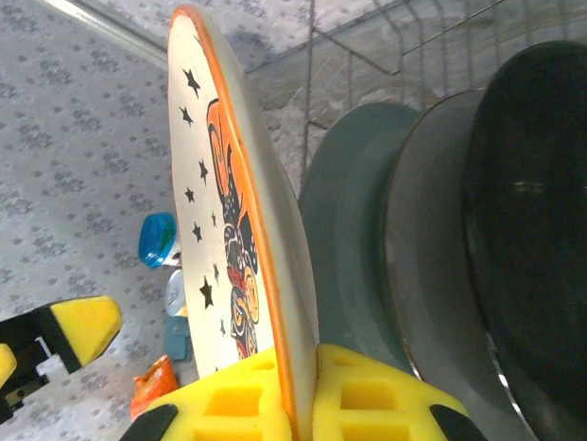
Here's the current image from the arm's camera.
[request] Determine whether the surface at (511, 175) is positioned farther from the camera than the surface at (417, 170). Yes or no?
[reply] No.
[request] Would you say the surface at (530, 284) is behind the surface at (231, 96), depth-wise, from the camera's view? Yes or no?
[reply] Yes.
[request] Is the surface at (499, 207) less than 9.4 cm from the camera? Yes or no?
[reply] No.
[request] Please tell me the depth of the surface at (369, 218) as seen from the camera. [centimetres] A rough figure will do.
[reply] It's 20 cm away.
